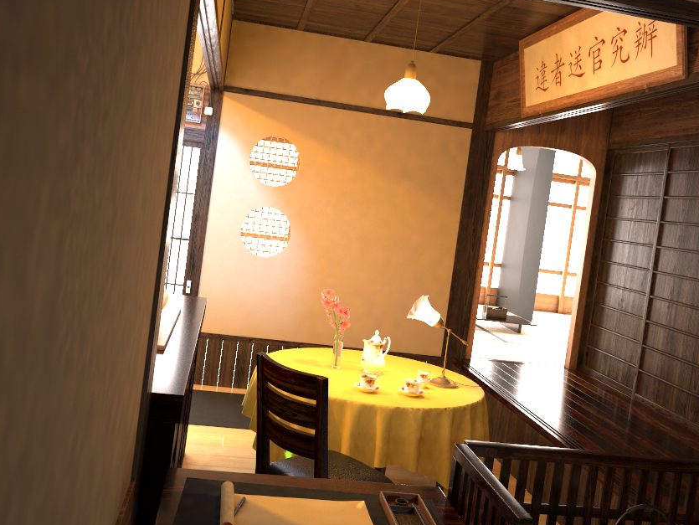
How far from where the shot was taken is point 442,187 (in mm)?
6401

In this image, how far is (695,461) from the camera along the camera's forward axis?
8.52ft

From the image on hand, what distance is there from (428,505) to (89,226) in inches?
63.5

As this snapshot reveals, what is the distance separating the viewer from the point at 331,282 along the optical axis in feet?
20.8

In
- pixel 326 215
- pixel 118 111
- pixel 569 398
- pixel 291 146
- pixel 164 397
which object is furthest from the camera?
pixel 291 146

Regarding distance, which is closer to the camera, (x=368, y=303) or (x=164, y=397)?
(x=164, y=397)

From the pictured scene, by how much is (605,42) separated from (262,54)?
2.88 meters

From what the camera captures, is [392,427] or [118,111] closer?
[118,111]

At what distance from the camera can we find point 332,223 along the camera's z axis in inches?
247

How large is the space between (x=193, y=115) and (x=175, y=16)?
434 cm

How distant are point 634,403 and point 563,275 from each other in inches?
218

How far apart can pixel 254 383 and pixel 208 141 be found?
8.47 ft

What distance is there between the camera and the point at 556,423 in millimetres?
4826

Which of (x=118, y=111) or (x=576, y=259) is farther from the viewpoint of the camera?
(x=576, y=259)

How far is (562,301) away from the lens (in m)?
11.1

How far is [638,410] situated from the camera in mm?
5492

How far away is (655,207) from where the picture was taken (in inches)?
232

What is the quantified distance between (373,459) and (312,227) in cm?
288

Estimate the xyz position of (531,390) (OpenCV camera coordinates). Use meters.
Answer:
(1.37, 0.97, 5.68)

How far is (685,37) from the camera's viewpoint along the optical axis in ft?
11.5

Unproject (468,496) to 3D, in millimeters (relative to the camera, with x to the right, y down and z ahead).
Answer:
(361, 708, 2294)

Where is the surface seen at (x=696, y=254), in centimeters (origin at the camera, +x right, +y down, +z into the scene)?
(244, -5, 524)

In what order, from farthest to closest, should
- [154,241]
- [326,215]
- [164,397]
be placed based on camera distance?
[326,215] > [164,397] > [154,241]
